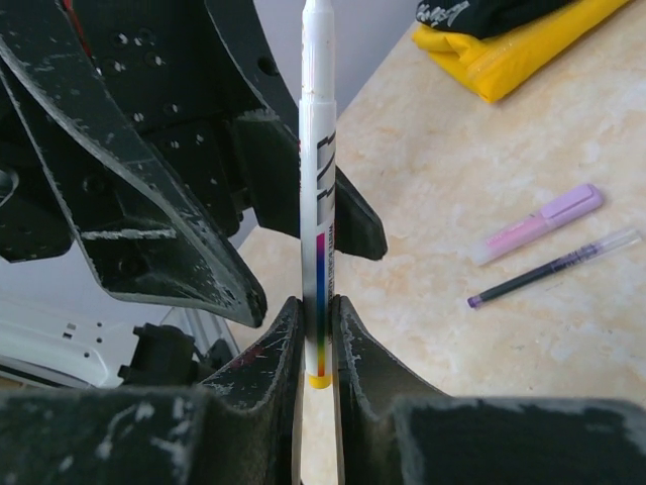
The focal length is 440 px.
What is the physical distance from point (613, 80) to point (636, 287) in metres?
0.222

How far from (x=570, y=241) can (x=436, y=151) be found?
0.732 ft

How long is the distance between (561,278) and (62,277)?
2.412 ft

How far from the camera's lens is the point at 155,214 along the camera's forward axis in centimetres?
13.7

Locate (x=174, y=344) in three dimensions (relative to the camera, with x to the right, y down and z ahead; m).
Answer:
(-0.171, 0.116, 0.503)

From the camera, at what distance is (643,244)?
0.317 m

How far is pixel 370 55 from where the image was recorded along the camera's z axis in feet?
2.621

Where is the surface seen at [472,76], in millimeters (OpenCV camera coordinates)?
(168, -185, 483)

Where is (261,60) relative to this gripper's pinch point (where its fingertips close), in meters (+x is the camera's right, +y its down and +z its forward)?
(-0.022, -0.088, 0.010)

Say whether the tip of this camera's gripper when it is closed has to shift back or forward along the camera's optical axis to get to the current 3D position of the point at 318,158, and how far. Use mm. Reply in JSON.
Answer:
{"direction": "back", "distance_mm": 32}

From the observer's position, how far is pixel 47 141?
0.453ft

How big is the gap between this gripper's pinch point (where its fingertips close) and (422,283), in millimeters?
315

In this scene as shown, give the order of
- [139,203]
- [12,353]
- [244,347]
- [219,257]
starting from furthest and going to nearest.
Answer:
[244,347] → [12,353] → [139,203] → [219,257]

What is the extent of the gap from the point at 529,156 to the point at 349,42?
18.22 inches

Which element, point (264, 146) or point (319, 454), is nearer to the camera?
point (264, 146)

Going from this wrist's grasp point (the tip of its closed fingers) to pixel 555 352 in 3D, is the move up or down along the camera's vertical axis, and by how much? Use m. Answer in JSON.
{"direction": "down", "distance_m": 0.061}

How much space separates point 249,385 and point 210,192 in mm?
116

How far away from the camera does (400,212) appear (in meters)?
0.526

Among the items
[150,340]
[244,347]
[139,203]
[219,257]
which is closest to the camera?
[219,257]

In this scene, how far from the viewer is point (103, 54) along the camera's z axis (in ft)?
0.479

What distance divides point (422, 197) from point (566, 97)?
17.9 cm

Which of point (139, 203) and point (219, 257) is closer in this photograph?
point (219, 257)

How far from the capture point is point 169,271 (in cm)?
14.7

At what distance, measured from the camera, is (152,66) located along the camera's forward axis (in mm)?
156

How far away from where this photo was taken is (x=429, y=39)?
23.20 inches

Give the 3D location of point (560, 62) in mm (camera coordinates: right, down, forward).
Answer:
(260, -197, 468)
